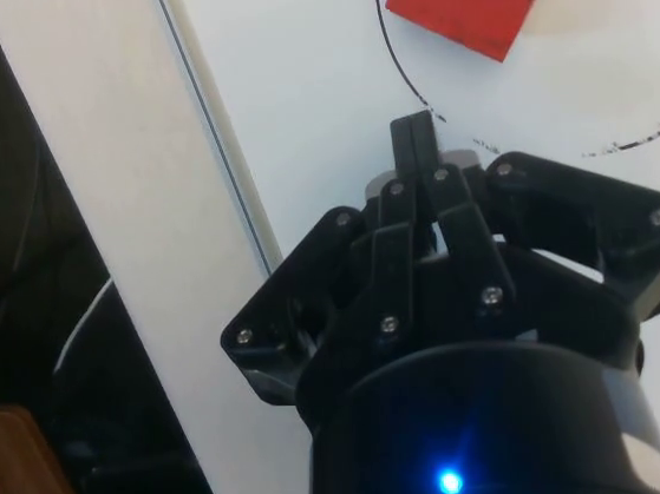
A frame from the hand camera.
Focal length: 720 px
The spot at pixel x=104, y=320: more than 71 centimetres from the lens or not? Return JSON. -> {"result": true}
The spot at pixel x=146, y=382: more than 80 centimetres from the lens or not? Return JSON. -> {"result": true}
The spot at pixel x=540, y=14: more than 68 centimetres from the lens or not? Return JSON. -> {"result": false}
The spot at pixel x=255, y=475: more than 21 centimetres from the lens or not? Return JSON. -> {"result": true}
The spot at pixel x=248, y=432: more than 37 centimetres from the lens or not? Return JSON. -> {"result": true}
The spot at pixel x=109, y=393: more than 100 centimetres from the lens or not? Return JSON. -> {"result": true}
